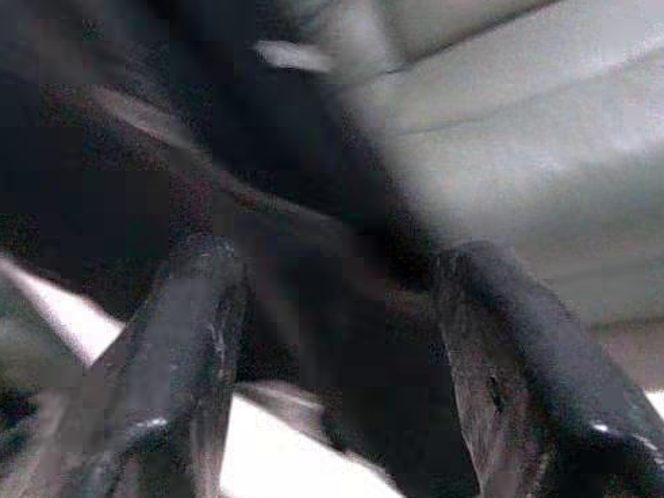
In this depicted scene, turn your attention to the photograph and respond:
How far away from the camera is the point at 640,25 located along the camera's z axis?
0.827 m

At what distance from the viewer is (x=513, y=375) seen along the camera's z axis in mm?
68

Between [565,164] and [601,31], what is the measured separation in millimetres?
312

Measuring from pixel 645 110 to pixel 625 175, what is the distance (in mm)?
82

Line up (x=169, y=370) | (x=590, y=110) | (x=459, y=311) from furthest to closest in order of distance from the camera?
(x=590, y=110)
(x=459, y=311)
(x=169, y=370)

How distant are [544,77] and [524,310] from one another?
34.44 inches

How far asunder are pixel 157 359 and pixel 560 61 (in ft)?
3.042

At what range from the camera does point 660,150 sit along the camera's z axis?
635 millimetres

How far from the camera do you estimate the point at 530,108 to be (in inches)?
31.22

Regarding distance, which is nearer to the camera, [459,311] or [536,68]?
[459,311]

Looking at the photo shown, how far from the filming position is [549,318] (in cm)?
7.0

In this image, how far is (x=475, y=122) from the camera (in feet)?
2.763

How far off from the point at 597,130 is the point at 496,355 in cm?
69.8

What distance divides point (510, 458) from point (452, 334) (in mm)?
25

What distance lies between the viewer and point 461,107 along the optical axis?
2.951 ft

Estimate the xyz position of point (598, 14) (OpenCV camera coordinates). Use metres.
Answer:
(0.429, -0.379, 0.891)

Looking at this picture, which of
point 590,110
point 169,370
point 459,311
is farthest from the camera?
point 590,110

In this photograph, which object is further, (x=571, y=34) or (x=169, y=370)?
(x=571, y=34)

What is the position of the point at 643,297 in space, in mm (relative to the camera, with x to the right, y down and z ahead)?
(461, 71, 836)

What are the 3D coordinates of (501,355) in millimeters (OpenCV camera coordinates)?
(22, 14, 72)

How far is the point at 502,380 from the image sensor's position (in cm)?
7.1

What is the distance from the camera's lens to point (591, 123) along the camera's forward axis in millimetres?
693
